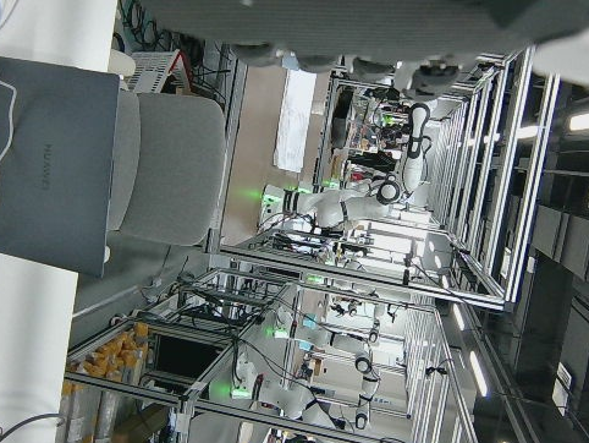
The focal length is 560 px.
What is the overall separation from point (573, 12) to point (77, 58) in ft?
3.457

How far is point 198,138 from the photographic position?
3.993 feet

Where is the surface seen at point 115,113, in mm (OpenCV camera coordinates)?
(-272, -165, 866)

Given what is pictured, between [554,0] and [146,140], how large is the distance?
1.224 meters

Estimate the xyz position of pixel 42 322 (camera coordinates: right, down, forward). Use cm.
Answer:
(-46.0, 18.4, 106.4)

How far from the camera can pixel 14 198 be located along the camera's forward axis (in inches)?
35.77

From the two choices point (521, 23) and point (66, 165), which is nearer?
point (521, 23)

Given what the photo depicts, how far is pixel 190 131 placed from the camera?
121.9 cm

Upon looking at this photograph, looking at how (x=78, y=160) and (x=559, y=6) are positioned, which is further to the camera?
(x=78, y=160)

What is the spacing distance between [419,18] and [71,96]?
870 mm

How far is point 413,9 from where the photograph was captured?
99mm

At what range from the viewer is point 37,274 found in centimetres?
103.1

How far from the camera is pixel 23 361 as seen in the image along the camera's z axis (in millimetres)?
1044

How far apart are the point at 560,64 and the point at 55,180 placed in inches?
35.13

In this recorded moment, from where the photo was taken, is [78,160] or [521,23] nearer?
[521,23]

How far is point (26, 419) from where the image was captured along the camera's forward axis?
42.15 inches

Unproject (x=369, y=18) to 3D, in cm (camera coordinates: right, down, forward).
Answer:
(1.4, -3.8, 10.4)

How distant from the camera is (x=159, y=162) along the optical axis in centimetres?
123.8

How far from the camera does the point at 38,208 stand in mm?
905

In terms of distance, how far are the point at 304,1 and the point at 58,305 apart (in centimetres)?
110.4

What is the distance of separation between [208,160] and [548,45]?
113.9cm
